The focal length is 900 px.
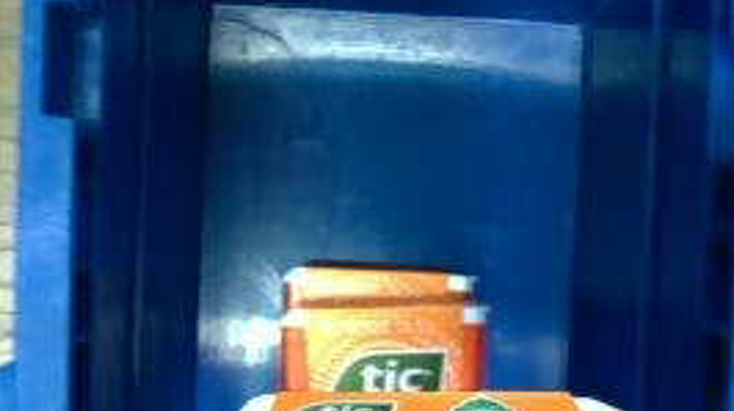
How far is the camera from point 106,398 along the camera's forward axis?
12.2 cm

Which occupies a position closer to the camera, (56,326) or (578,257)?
(56,326)

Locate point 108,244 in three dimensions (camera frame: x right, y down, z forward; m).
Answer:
(-0.035, 0.006, 0.124)

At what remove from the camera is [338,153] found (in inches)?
7.48

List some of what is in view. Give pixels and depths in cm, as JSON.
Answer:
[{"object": "blue tray", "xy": [64, 205], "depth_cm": 10.9}]

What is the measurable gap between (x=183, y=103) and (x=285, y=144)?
2.8 centimetres

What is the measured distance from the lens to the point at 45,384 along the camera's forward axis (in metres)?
0.11

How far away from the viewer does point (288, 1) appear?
0.19 m

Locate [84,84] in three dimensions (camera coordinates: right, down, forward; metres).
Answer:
(-0.036, -0.015, 0.117)

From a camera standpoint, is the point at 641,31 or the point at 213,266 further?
the point at 213,266

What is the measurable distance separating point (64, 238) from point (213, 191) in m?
0.08

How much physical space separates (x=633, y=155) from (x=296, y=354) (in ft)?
0.23

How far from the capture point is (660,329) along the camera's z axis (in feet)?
0.46

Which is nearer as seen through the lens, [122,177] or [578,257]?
[122,177]

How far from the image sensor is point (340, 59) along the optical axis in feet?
0.63

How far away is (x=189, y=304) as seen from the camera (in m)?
0.18

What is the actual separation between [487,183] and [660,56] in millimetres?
53

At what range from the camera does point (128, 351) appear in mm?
133
